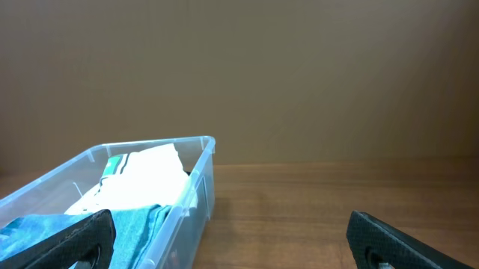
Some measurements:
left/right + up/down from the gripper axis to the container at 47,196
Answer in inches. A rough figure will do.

12 to the left, 7 down

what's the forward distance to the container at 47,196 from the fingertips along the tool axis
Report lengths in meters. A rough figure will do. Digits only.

0.24

